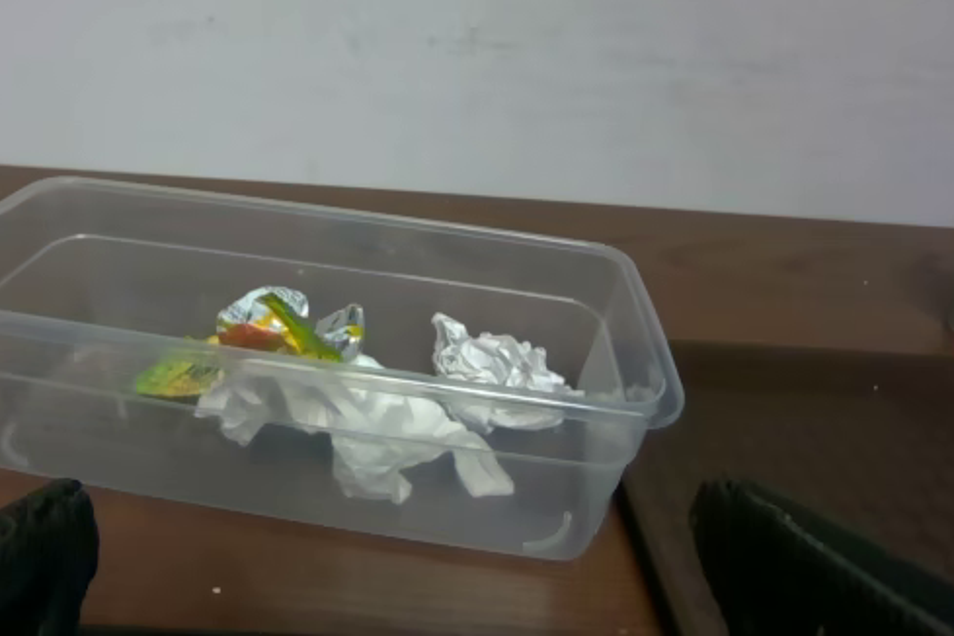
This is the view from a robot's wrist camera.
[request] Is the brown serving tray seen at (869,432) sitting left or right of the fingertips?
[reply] right
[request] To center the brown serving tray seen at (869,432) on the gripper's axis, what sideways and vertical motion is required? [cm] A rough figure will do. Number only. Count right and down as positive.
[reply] [28, 16]
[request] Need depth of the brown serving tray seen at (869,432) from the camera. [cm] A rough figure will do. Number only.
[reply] 36
